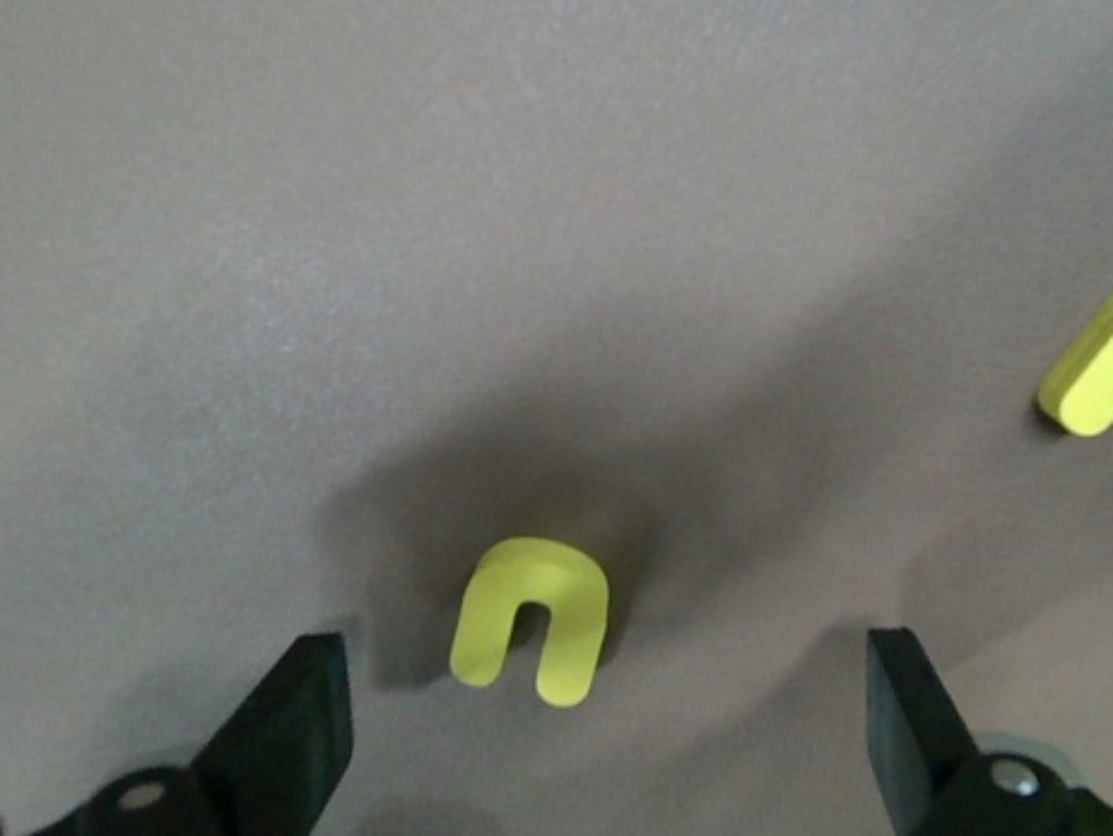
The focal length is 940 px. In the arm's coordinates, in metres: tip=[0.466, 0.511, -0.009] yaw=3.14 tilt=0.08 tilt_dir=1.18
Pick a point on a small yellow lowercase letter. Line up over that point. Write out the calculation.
Small yellow lowercase letter: at (579, 630)
Where the gripper would land: (608, 649)
Gap right in the image ≈ -0.003 m
Gap up in the image ≈ 0.011 m
Image right, in the arm's axes = (cos(yaw), sin(yaw)) = (cos(3.14), sin(3.14)) = (-1.000, 0.002)
Image up, in the arm's axes = (-sin(yaw), cos(yaw)) = (-0.002, -1.000)
Move = gap right * image right + gap up * image up = -0.003 * (-1.000, 0.002) + 0.011 * (-0.002, -1.000) = (0.003, -0.011) m
New position = tip + move = (0.466, 0.511) + (0.003, -0.011) = (0.469, 0.500) m
Distance to move = sqrt(0.003^2 + (-0.011)^2) = 0.011 m
Already lined up (within 0.02 m)? 0.011 < 0.02, so yes
